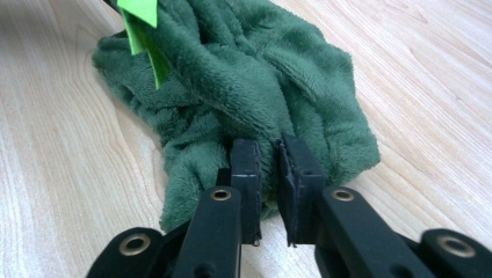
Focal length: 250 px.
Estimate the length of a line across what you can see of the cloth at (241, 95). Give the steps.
Physical size ≈ 11.6 cm
Opposite edges: (156, 131), (346, 53)
Size in the image = sqrt((346 - 156)^2 + (131 - 53)^2) = 205 px
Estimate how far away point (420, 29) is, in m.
0.239
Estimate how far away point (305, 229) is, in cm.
7.7
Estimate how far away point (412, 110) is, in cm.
18.8
